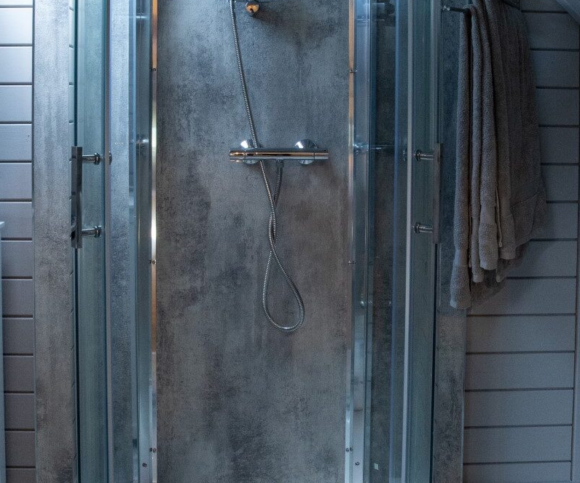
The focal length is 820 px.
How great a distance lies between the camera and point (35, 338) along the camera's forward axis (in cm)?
251

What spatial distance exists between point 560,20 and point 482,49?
0.38m

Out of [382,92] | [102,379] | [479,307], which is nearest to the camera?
[102,379]

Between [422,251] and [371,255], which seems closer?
[422,251]

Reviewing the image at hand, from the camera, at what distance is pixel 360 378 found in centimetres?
242

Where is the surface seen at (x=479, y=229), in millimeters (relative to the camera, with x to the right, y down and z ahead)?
(545, -35, 2377)

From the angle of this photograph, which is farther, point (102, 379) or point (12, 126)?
point (12, 126)

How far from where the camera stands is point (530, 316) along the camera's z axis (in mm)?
2650

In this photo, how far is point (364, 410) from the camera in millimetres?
2415

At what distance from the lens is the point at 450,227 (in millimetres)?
2548

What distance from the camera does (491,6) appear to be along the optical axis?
92.7 inches

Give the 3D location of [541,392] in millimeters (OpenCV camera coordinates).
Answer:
(816, 491, 2690)

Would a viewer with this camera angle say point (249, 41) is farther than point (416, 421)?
Yes

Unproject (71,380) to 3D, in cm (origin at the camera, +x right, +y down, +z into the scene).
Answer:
(-67, 43, 252)

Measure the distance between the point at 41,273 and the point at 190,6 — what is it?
91 centimetres

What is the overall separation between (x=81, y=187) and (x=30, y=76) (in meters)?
1.09

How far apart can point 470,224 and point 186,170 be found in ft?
2.76

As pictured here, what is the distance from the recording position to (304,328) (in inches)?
96.7

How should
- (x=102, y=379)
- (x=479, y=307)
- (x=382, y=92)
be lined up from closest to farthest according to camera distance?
1. (x=102, y=379)
2. (x=382, y=92)
3. (x=479, y=307)

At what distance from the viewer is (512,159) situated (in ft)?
7.96

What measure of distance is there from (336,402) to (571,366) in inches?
31.6

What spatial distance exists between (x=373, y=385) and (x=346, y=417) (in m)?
0.20

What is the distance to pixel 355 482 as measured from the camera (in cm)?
247
